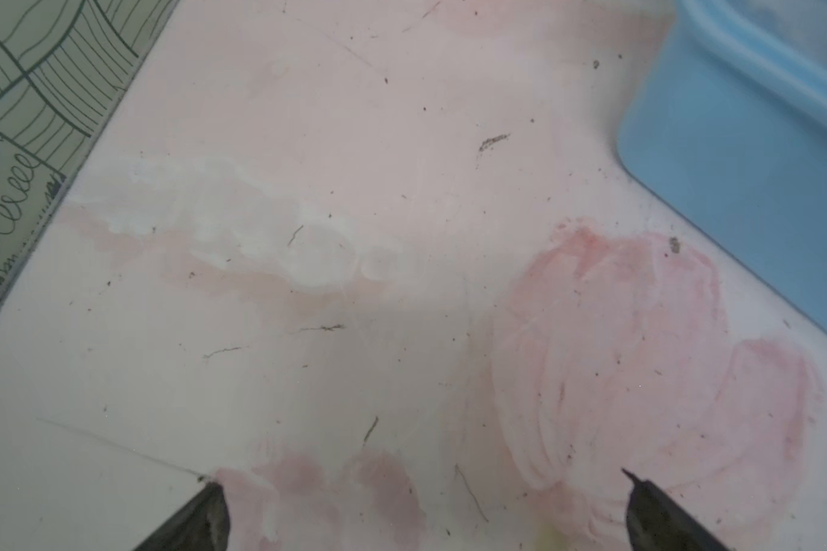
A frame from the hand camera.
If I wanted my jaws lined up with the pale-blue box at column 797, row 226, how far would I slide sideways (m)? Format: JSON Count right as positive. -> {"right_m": 0.113}
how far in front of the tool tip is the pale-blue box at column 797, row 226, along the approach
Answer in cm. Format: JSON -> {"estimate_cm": 5.4}
